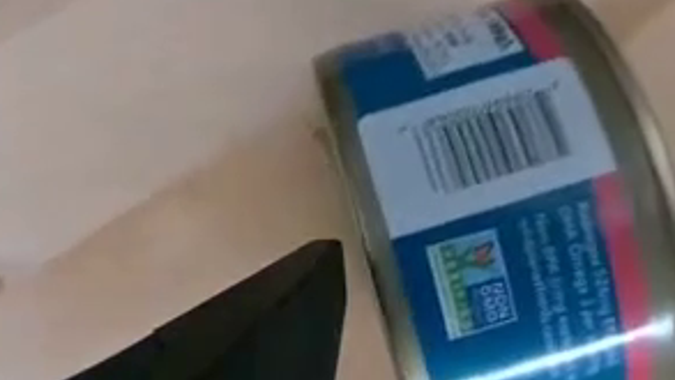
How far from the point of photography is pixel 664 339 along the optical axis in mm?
99

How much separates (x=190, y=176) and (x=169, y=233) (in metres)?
0.013

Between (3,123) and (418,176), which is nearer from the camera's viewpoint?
(418,176)

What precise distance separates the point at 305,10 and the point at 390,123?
8.1cm

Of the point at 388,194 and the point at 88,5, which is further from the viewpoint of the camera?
the point at 88,5

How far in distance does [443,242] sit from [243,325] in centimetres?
3.1

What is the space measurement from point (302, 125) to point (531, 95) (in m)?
0.083

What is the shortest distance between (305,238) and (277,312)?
9.4cm

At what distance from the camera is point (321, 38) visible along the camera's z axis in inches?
6.97

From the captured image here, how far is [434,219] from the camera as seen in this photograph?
0.100 metres

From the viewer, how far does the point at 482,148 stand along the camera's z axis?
3.96 inches

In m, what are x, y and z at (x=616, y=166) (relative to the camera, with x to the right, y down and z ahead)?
(0.038, -0.003, 0.098)

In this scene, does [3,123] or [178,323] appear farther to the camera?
[3,123]

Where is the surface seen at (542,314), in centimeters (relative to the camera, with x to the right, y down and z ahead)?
(2.8, 1.7, 9.8)

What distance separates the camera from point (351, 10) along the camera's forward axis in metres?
0.178

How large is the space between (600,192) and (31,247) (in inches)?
4.86

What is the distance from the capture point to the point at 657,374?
0.334ft

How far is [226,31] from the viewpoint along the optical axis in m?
0.175

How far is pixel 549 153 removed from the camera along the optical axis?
99mm

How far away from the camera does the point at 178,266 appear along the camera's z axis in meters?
0.175

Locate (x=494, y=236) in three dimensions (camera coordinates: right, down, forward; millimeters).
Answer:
(21, 6, 99)
